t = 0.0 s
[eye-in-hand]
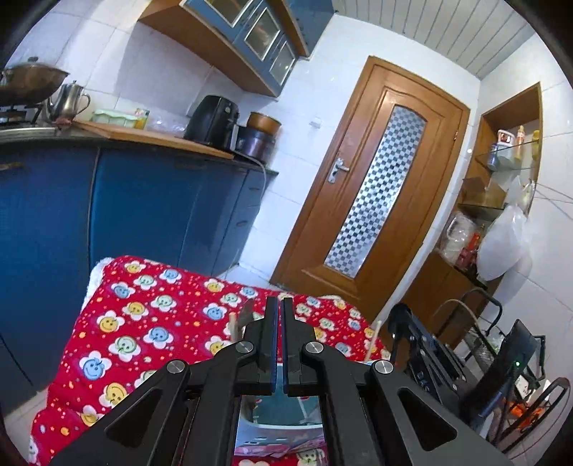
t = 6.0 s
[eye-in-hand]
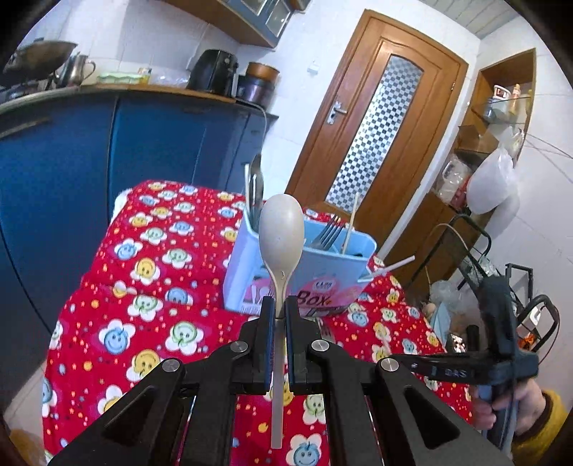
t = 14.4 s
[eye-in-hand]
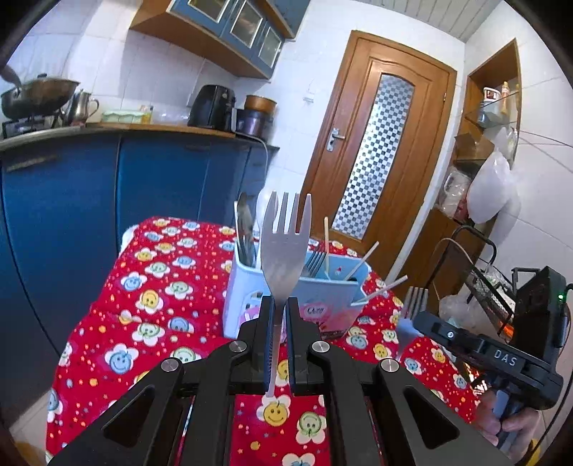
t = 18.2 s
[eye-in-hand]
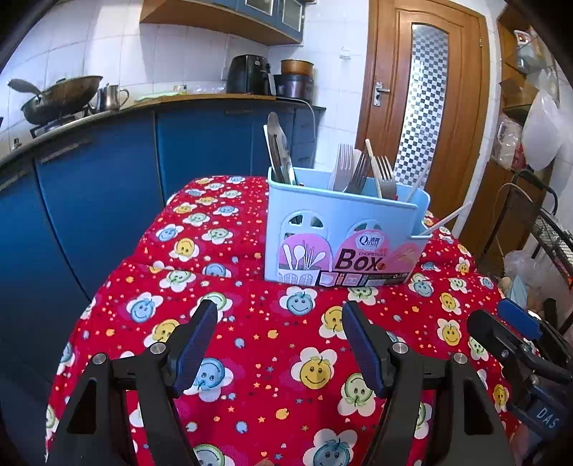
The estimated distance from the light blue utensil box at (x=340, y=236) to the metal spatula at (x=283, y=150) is 0.105m.
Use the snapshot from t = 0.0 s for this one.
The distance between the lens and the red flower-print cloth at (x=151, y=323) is 0.261m.
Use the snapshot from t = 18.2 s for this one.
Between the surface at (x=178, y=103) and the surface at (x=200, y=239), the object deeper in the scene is the surface at (x=178, y=103).
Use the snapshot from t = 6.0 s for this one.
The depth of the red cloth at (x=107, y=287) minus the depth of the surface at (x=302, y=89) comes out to -1.082m.
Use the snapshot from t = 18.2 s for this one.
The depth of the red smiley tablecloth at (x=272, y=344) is 0.176m.
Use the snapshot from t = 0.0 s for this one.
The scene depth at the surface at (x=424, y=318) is 0.976m.
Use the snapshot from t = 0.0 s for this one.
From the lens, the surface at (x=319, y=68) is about 1.229m away.
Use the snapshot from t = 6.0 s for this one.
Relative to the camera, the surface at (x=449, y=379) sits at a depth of 0.124m.
